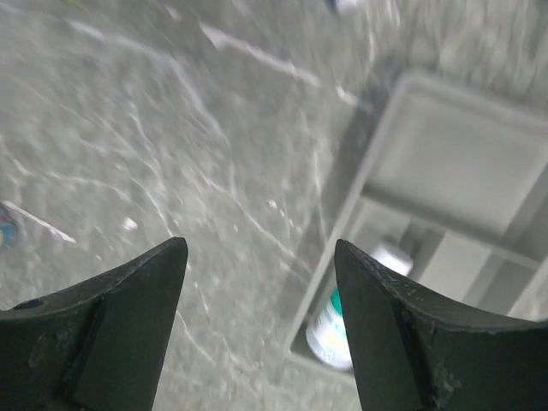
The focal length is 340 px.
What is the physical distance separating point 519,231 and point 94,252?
36.7 cm

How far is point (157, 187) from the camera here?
29.3 cm

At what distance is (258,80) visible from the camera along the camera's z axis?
255mm

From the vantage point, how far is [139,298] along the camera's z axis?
101mm

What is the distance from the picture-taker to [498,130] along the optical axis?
23.6cm

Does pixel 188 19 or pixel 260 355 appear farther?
pixel 260 355

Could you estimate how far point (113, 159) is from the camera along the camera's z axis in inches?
11.52

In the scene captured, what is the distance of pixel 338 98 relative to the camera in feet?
0.817

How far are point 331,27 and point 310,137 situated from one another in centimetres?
7.8

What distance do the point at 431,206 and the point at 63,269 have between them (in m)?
0.348

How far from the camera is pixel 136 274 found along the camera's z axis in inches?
3.91

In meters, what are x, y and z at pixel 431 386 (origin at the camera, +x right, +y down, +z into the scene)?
(0.032, 0.037, 0.068)

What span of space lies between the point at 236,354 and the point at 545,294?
0.883 feet

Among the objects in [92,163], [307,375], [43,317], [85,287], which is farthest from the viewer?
[307,375]

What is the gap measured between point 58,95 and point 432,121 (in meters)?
0.305

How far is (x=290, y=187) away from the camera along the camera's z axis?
0.273 m

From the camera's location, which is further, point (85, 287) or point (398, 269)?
point (398, 269)

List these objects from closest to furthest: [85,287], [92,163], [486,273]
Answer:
[85,287] < [486,273] < [92,163]

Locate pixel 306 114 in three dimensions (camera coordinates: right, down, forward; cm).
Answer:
(2.6, -7.1, 25.6)

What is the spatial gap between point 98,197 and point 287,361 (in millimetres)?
235

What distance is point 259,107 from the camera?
0.260 metres

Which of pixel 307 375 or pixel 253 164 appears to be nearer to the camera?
pixel 253 164

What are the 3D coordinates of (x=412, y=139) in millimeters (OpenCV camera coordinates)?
(103, -50, 248)
